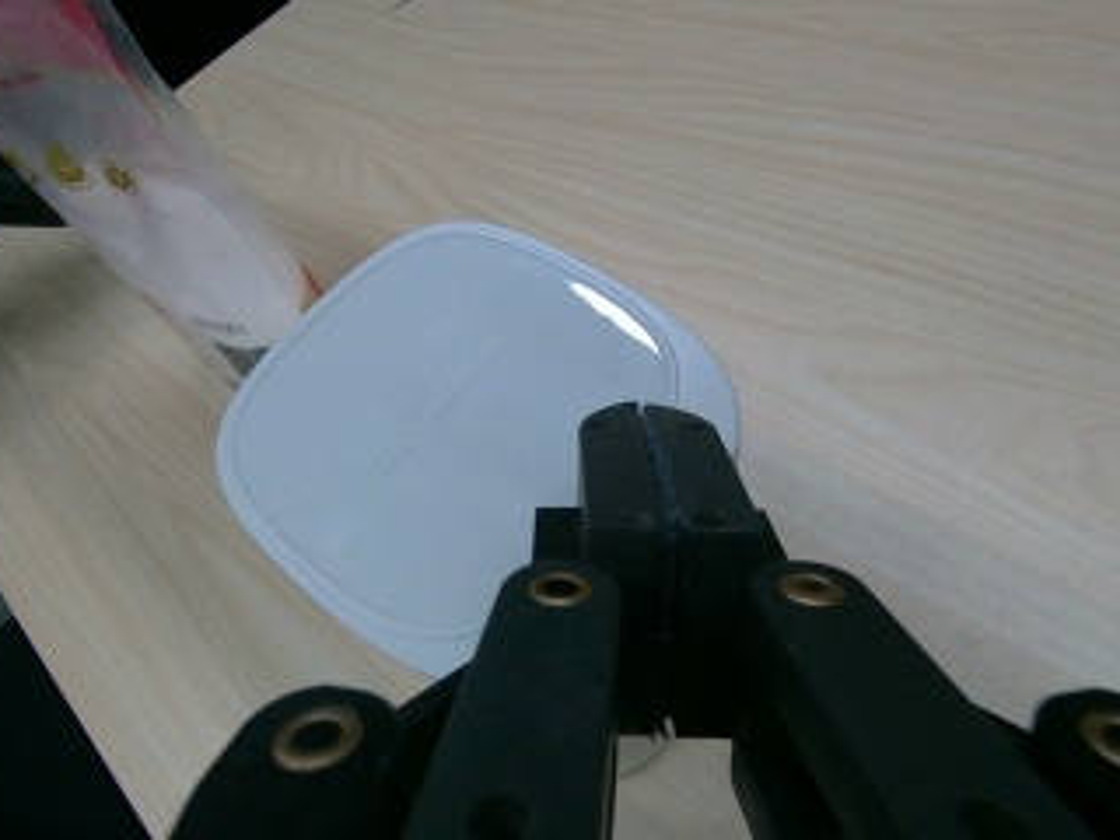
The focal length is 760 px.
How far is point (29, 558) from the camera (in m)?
0.308
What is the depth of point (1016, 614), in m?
0.198
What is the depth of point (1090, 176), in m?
0.270
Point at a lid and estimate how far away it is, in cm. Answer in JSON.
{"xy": [411, 407], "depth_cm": 16.2}
